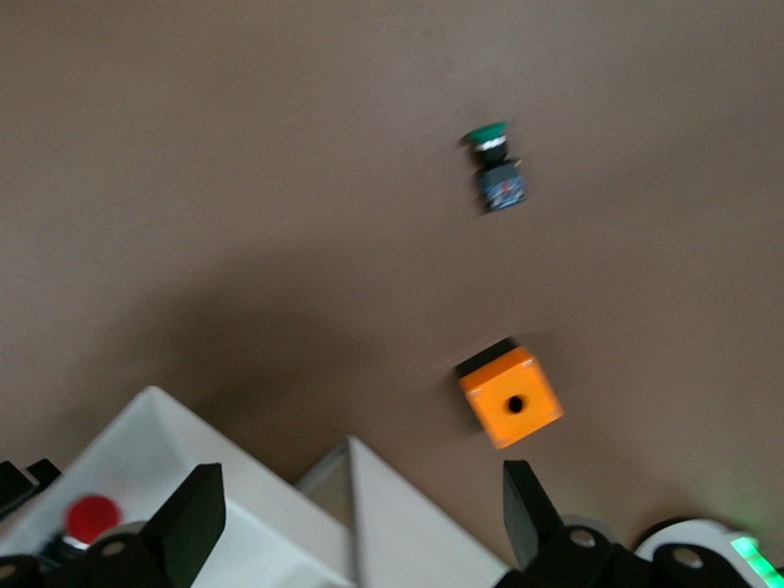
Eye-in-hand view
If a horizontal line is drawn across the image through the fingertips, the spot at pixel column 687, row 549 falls below it.
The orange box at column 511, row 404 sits 358 millimetres from the gripper's fingertips.
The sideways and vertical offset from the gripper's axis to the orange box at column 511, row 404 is 135 millimetres to the right and 91 millimetres down.
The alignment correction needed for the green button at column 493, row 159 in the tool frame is 108 millimetres to the right and 156 millimetres up.
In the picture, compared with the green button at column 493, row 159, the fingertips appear lower.
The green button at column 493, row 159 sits 365 millimetres from the gripper's fingertips.
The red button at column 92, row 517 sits 298 millimetres from the gripper's fingertips.
